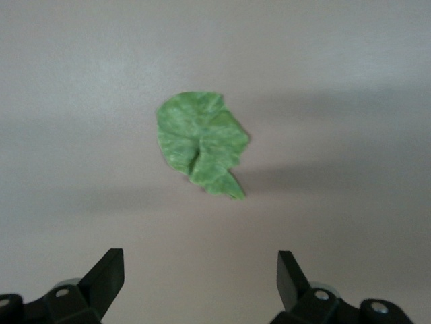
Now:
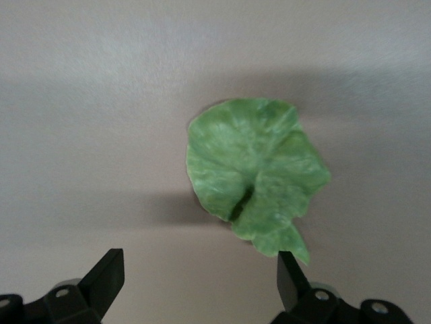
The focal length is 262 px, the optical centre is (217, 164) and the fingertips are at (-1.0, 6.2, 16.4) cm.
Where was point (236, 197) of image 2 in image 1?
[190, 156]
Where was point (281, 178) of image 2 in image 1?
[216, 140]
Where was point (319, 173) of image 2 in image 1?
[239, 136]
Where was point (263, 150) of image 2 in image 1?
[202, 123]
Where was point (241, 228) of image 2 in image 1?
[195, 177]
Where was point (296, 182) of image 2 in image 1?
[226, 143]
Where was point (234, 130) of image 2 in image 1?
[182, 111]
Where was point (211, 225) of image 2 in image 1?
[176, 178]
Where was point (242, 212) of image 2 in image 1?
[194, 166]
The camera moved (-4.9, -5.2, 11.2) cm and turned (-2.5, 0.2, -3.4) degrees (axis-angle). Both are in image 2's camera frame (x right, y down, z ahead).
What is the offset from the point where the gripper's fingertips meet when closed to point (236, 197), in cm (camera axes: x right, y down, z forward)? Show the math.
In image 1: (190, 156)
Lens distortion: small
With the camera's turn undone = (190, 156) rotated by (2.5, -0.2, 3.4) degrees = (190, 143)
Parallax in y = 143 - 197 = -54 px
Pixels from centre = 143 - 164 = -21 px
Depth = (focal length · move down - pixels from centre · move ahead) / parallax = (262 · (-5.2) - (-21) · 11.2) / (-54) = (-1362.4 - (-235.2)) / (-54) = -1127.2 / (-54) = 20.9 cm
Right of the camera = (x - centre x) · depth / focal length = (236 - 217) · 20.9 / 262 = 1.5 cm
Down from the camera = (y - centre y) · depth / focal length = (197 - 164) · 20.9 / 262 = 2.6 cm
Offset = (right, down, depth) - fingertips = (1.5, 2.6, 20.9) - (-1.0, 6.2, 16.4) = (2.5, -3.6, 4.5) cm
Would the fingertips close on that exact spot? no
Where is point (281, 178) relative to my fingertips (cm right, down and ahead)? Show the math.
In image 1: (216, 140)
Lens distortion: small
With the camera's turn undone = (216, 140) rotated by (2.5, -0.2, 3.4) degrees = (217, 128)
Parallax in x = 217 - 281 = -64 px
Pixels from centre = 217 - 217 = 0 px
Depth = (focal length · move right - pixels from centre · move ahead) / parallax = (262 · (-4.9) - 0 · 11.2) / (-64) = (-1283.8 - 0) / (-64) = -1283.8 / (-64) = 20.1 cm
Right of the camera = (x - centre x) · depth / focal length = (281 - 217) · 20.1 / 262 = 4.9 cm
Down from the camera = (y - centre y) · depth / focal length = (178 - 164) · 20.1 / 262 = 1.1 cm
Offset = (right, down, depth) - fingertips = (4.9, 1.1, 20.1) - (-1.0, 6.2, 16.4) = (5.9, -5.1, 3.7) cm
Would the fingertips close on that exact spot? no
